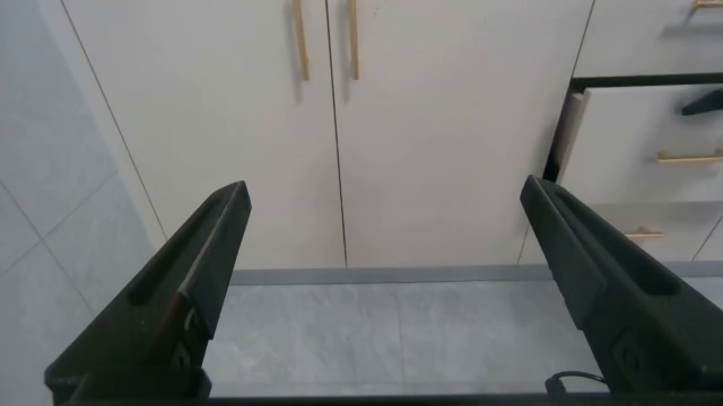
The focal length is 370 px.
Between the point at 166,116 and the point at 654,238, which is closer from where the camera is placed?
the point at 166,116

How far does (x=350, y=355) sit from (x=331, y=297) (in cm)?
17.3

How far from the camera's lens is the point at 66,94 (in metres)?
0.595

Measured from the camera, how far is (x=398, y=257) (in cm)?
90.0

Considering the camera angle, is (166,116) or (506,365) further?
(506,365)

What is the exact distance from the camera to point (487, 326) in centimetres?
89.6

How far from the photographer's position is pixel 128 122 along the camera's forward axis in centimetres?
66.1

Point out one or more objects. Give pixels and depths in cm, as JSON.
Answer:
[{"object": "cabinet doors", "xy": [328, 124], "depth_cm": 68.3}]

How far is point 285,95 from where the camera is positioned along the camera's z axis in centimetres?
64.7

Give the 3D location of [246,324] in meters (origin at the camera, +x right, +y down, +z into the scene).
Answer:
(-0.280, 0.293, 0.915)

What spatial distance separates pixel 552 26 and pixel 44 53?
80.0cm

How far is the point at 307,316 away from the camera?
93.1cm

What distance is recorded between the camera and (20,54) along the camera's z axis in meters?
0.521

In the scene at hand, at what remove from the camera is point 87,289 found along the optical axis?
632 mm

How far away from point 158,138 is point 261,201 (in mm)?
226

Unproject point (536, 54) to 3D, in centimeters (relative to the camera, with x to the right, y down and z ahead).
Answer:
(29.9, -25.7, 61.6)

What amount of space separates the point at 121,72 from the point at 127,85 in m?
0.021
